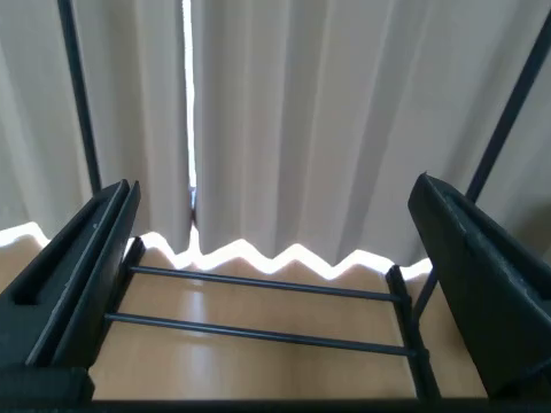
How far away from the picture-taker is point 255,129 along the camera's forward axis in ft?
2.835

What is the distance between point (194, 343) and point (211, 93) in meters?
0.562

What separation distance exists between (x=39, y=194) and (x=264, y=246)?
63.9cm

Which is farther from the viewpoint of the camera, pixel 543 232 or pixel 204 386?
pixel 543 232

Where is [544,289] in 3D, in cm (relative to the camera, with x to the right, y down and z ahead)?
(9.5, 3.0, 14.1)

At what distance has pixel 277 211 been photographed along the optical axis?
96.8 cm

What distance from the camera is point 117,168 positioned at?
0.923 m

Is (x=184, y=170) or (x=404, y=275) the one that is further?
(x=404, y=275)

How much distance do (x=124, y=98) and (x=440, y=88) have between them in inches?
27.29

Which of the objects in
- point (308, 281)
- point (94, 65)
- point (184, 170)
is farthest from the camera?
point (308, 281)

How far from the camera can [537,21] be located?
2.414 feet

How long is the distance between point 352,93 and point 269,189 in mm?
299

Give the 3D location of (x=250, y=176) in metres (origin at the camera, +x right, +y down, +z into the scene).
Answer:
(-0.064, -0.077, 0.941)

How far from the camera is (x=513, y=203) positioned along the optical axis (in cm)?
96.3

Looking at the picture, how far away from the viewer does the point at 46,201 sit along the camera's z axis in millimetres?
996

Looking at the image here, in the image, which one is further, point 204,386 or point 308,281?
point 308,281

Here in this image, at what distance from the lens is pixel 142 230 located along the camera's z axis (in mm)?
1074

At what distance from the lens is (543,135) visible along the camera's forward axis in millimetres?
854

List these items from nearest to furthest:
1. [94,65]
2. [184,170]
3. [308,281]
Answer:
[94,65] → [184,170] → [308,281]

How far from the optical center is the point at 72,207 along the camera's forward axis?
39.82 inches

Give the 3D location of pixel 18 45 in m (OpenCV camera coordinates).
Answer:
(-0.534, -0.337, 0.738)

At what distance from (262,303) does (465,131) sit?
2.037ft

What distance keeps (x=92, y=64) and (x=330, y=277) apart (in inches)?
30.98
